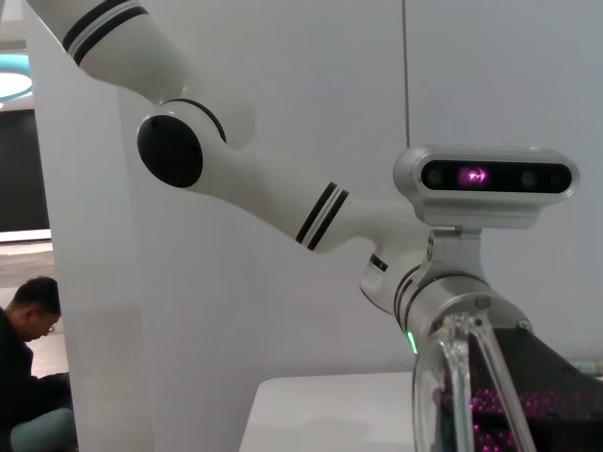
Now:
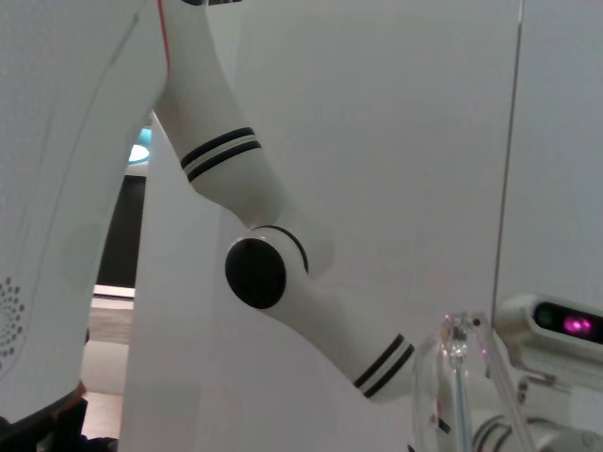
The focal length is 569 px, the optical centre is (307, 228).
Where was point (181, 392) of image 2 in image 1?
[122, 312]
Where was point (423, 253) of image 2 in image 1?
[338, 122]
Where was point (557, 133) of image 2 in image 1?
out of view
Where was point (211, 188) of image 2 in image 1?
[102, 67]
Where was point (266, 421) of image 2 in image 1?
[212, 313]
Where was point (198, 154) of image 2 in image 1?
[79, 30]
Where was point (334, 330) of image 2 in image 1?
[261, 194]
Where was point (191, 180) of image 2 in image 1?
[79, 62]
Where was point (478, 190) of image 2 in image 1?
[383, 48]
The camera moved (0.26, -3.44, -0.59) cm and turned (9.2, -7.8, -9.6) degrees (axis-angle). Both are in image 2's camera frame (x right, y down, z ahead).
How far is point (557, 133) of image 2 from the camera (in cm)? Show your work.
In image 1: out of view, so can't triangulate
Depth by eye: about 71.7 cm
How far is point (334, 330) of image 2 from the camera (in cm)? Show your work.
In image 1: (261, 194)
Lens distortion: small
Without the rotation = (261, 194) rotated by (-9.2, 7.8, 9.6) degrees = (337, 285)
Parallax in y = 285 - 330 = -45 px
Pixels from centre = 285 - 228 = 57 px
Depth = (focal length * move down - pixels from centre * move ahead) / parallax = (569 * (-3.44) - 57 * (-0.59)) / (-45) = (-1957.36 - (-33.63)) / (-45) = -1923.73 / (-45) = 42.7 cm
